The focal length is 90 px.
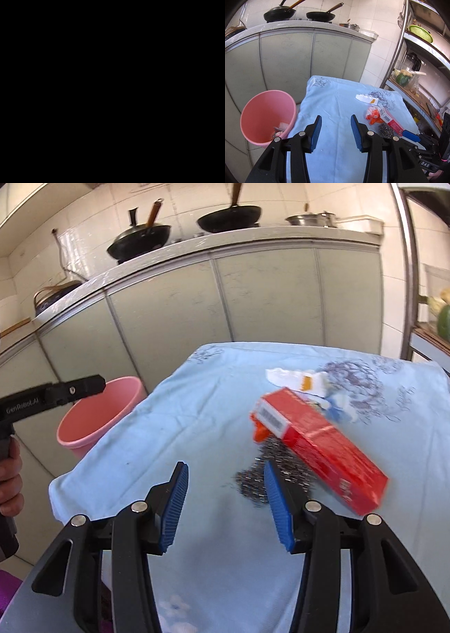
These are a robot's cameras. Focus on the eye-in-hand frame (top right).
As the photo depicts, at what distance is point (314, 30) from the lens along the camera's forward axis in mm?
481

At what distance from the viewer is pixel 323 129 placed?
0.723ft

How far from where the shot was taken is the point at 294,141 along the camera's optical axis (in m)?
0.064

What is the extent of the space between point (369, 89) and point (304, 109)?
318 mm

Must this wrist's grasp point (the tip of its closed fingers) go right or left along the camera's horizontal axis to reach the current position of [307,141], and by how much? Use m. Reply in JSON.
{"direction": "left", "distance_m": 0.027}

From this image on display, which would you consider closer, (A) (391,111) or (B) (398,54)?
(A) (391,111)

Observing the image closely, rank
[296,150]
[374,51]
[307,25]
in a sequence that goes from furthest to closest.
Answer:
[374,51]
[307,25]
[296,150]

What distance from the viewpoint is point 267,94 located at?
0.875ft

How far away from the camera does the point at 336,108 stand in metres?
0.293

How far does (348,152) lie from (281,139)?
0.575ft

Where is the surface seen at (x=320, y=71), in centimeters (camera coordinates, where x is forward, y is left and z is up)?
(76.0, 14.6, 22.2)

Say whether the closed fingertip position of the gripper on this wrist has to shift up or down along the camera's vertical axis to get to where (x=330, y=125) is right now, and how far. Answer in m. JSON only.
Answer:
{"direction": "down", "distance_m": 0.051}

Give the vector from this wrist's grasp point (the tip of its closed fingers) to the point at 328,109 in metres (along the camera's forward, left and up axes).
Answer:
(0.152, 0.027, -0.010)

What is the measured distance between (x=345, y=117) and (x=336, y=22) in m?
1.387

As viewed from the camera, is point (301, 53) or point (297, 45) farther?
point (301, 53)

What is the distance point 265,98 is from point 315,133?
32.3 centimetres

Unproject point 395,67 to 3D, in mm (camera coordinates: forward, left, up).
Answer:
(516, -436, 214)

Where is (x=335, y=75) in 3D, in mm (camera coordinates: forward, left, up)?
(906, 17, 215)

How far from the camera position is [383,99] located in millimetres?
392

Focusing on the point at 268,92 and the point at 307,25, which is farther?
the point at 307,25

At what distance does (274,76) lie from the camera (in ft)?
1.669

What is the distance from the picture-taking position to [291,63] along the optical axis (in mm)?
548

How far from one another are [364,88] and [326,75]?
0.516 metres

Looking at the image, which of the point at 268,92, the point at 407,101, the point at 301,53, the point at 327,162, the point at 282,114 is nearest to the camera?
the point at 327,162

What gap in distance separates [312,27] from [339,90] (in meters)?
0.496

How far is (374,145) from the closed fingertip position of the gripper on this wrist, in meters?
0.078

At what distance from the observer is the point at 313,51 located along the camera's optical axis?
1.948 feet
